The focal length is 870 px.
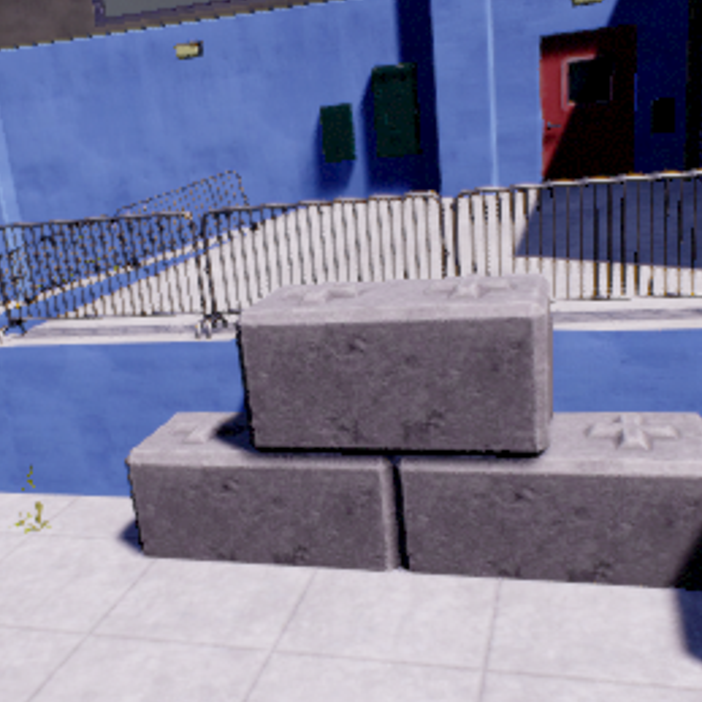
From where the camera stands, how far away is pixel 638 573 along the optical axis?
5484 mm

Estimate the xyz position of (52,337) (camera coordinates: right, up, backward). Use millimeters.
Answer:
(-2646, 108, -7500)

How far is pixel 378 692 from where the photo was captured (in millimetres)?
4663

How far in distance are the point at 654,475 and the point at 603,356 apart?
44.7 inches

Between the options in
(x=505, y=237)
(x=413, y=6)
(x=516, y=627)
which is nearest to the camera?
(x=516, y=627)

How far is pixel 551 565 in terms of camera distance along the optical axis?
5610 mm

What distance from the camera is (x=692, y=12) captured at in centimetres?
1397

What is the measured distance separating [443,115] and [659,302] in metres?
9.23

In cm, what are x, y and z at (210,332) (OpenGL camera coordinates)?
(-115, 14, -690)

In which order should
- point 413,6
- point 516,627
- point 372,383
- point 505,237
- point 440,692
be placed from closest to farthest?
point 440,692
point 516,627
point 372,383
point 505,237
point 413,6

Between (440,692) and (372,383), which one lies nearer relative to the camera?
(440,692)

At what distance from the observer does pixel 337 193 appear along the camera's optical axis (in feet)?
54.3

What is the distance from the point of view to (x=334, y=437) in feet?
18.8

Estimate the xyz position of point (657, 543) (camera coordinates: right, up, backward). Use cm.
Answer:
(186, -119, -540)

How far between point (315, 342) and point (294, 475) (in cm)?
97

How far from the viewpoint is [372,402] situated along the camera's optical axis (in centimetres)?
559

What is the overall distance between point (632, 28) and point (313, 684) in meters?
12.9

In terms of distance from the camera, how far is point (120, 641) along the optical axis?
531 cm

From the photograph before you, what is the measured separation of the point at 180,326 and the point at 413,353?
9.07ft

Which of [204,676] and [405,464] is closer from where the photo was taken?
[204,676]

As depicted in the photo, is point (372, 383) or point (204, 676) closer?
point (204, 676)

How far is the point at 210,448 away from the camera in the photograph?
6.12 meters

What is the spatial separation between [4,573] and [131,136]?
12.5 metres
